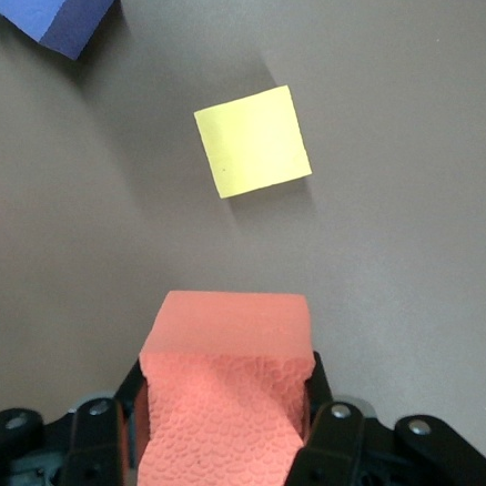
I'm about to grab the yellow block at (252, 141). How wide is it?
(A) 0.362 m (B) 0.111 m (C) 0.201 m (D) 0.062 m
D

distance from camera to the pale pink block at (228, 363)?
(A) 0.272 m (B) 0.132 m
B

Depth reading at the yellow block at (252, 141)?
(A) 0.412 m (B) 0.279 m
B

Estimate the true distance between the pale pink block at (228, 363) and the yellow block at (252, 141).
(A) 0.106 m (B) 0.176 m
B

